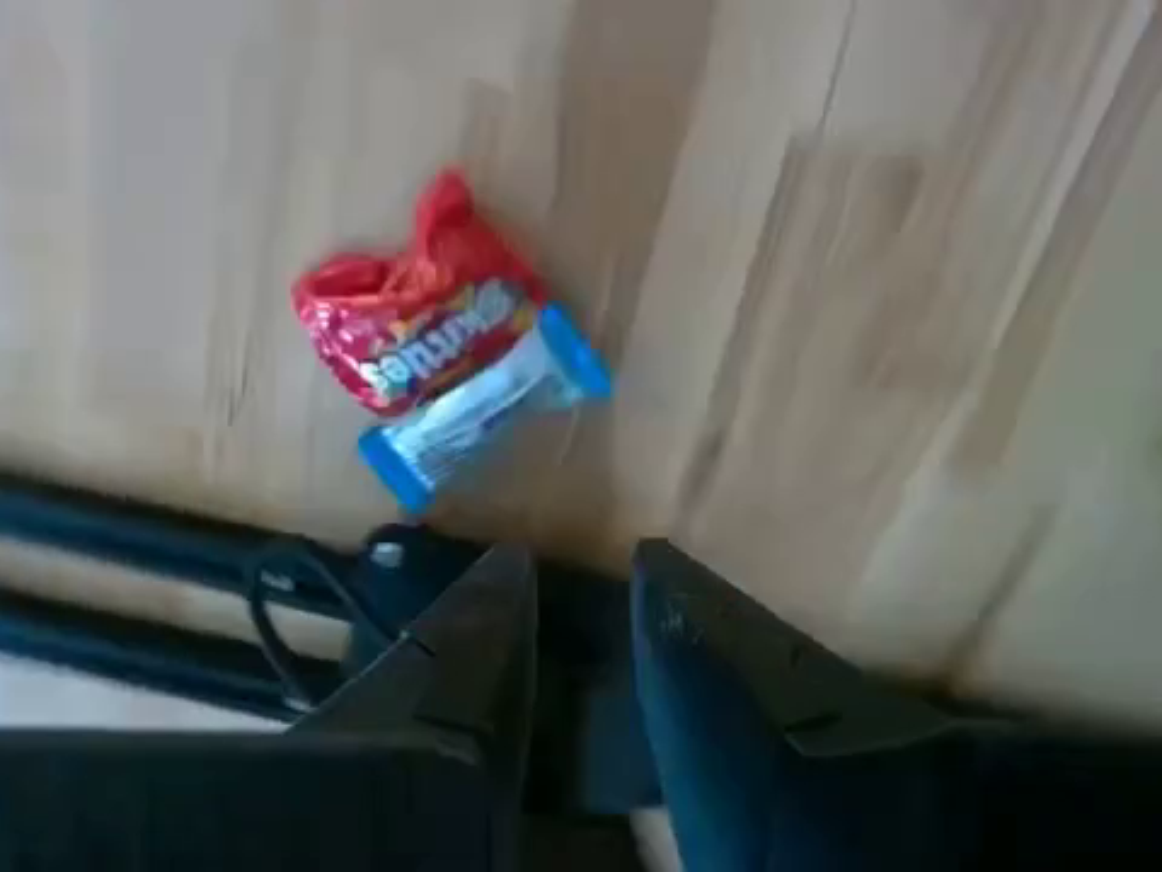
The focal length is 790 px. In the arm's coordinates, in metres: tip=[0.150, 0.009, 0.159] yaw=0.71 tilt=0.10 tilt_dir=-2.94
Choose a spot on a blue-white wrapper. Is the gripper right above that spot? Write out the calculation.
Blue-white wrapper: at (478, 422)
Spot straight below the gripper: (593, 364)
Offset right in the image ~ -0.038 m
Offset up in the image ~ -0.020 m
Image right, in the arm's axes = (cos(yaw), sin(yaw)) = (cos(0.71), sin(0.71)) = (0.758, 0.652)
Image up, in the arm's axes = (-sin(yaw), cos(yaw)) = (-0.652, 0.758)
Move = offset right * image right + offset up * image up = -0.038 * (0.758, 0.652) + (-0.020) * (-0.652, 0.758) = (-0.016, -0.040) m
Target = tip + move = (0.150, 0.009) + (-0.016, -0.040) = (0.134, -0.031) m
Distance to move = sqrt((-0.016)**2 + (-0.040)**2) = 0.043 m
Lined up (within 0.02 m)? 0.043 >= 0.02, so no
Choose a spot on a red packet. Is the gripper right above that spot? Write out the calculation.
Red packet: at (405, 328)
Spot straight below the gripper: (593, 364)
Offset right in the image ~ -0.061 m
Offset up in the image ~ 0.012 m
Image right, in the arm's axes = (cos(yaw), sin(yaw)) = (cos(0.71), sin(0.71)) = (0.758, 0.652)
Image up, in the arm's axes = (-sin(yaw), cos(yaw)) = (-0.652, 0.758)
Move = offset right * image right + offset up * image up = -0.061 * (0.758, 0.652) + 0.012 * (-0.652, 0.758) = (-0.054, -0.031) m
Target = tip + move = (0.150, 0.009) + (-0.054, -0.031) = (0.096, -0.022) m
Distance to move = sqrt((-0.054)**2 + (-0.031)**2) = 0.062 m
Lined up (within 0.02 m)? 0.062 >= 0.02, so no
